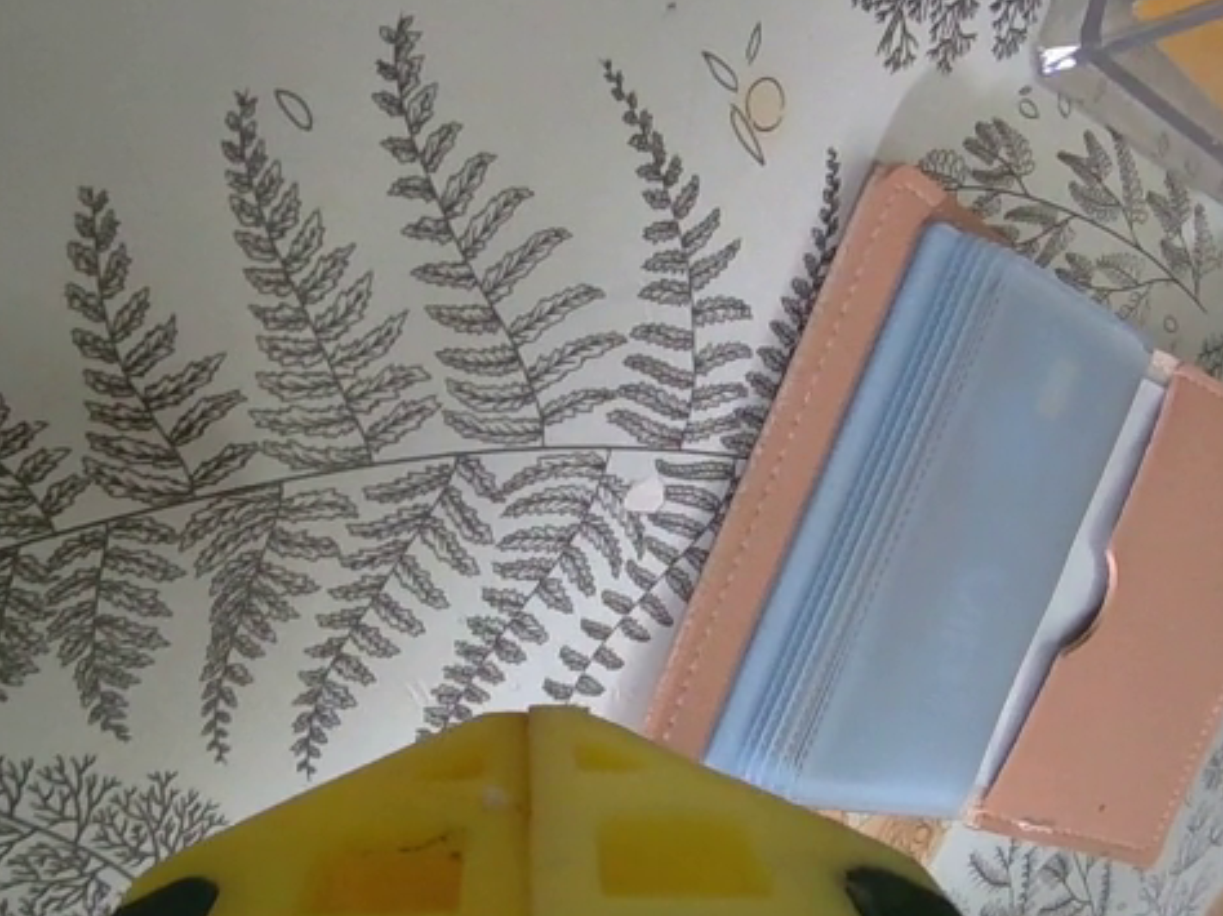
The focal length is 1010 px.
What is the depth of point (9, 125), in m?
0.093
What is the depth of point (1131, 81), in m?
0.175
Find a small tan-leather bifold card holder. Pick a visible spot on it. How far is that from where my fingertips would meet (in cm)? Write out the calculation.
Where the fingertips would meet: pixel (531, 761), depth ≈ 9.4 cm
Small tan-leather bifold card holder: pixel (1004, 553), depth ≈ 17.7 cm
Forward = object depth - fingertip depth = 17.7 - 9.4 = 8.3 cm
Right of the fingertips ≈ 8.6 cm
Down from the fingertips ≈ -0.6 cm
Straight-line distance = sqrt(forward^2 + right^2 + down^2) = sqrt(8.3^2 + 8.6^2 + (-0.6)^2) = 12.0 cm
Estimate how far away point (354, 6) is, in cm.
10.7
